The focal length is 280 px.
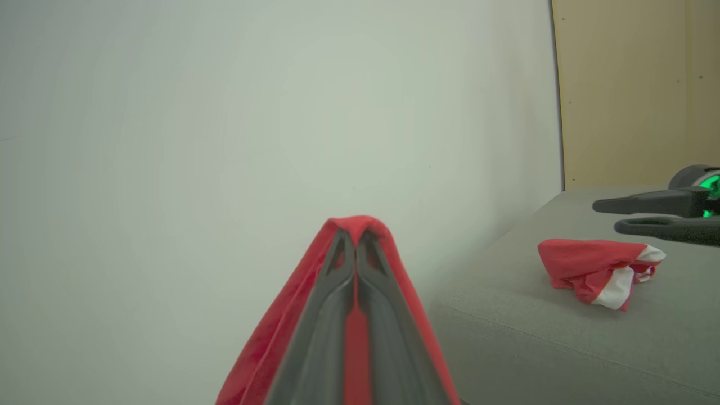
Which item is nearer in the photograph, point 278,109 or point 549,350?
point 549,350

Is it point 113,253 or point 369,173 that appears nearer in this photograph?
point 113,253

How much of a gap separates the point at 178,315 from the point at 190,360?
0.105m

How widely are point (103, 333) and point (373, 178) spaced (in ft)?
2.237

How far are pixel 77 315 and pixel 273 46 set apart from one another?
61.7 cm

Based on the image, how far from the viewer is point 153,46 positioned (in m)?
0.444

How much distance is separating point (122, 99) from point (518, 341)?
0.799 meters

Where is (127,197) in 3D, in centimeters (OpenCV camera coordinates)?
(-40.2, -3.0, 45.5)

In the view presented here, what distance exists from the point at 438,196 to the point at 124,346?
3.099 ft

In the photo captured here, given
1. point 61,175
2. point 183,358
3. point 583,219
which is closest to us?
point 61,175

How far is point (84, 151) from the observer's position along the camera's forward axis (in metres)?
0.407

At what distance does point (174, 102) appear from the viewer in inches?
18.75

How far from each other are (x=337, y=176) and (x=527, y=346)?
553mm

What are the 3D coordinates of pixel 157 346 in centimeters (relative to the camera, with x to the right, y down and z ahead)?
(-39.7, 25.8, 51.2)

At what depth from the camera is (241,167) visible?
1.873 ft

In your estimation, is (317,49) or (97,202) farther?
(317,49)

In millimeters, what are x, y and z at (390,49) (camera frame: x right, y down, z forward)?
(82, -458, 751)

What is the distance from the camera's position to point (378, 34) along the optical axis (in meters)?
0.725

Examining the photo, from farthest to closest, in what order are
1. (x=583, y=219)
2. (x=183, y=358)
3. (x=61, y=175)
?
(x=583, y=219) → (x=183, y=358) → (x=61, y=175)

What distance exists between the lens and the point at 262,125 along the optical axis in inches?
22.95

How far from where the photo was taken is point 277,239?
651mm

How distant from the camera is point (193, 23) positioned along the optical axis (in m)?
0.475

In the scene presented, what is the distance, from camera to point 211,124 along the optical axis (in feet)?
1.705
